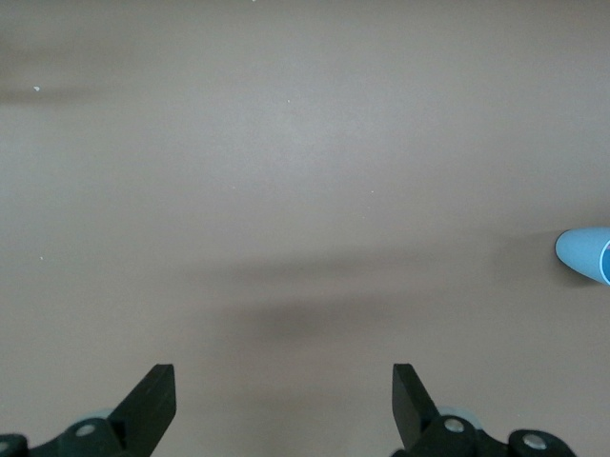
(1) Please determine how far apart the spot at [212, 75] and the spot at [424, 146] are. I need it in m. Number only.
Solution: 0.321
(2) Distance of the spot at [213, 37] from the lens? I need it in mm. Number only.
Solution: 514
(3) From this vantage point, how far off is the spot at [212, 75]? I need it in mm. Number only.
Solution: 521
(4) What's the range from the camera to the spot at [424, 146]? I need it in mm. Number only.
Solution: 536
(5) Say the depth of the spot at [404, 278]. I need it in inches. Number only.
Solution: 22.3
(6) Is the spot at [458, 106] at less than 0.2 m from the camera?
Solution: No
